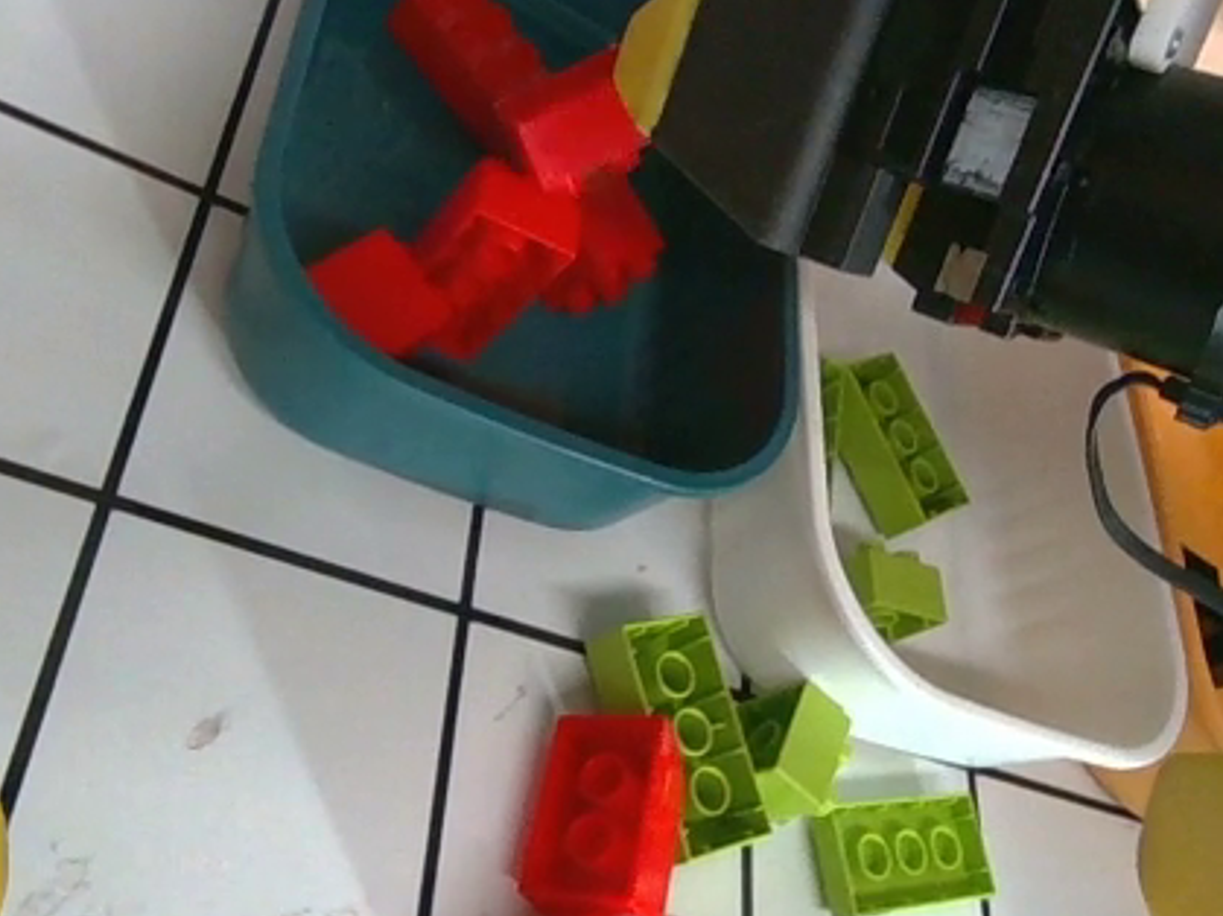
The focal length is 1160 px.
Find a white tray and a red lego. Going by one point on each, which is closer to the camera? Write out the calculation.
White tray: at (1055, 657), depth ≈ 41.2 cm
Red lego: at (611, 792), depth ≈ 29.1 cm
Comparison: 29.1 < 41.2
Answer: red lego
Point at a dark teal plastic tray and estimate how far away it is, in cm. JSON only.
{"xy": [599, 412], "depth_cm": 37.4}
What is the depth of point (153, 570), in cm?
27.9
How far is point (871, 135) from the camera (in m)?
0.21
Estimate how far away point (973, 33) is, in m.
0.20
